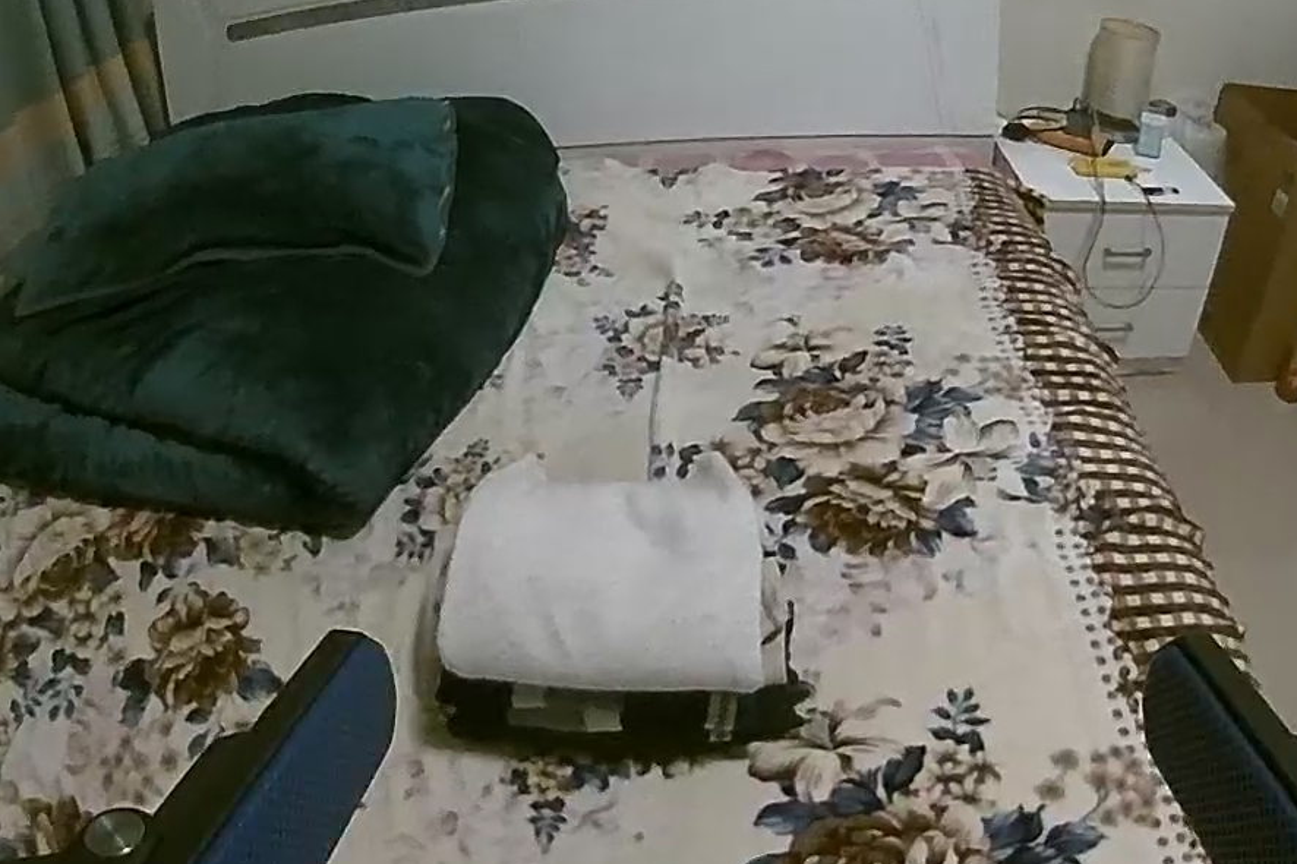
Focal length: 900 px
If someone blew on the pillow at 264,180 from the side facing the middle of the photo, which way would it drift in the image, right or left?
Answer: Left
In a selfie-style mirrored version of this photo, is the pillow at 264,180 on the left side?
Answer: No
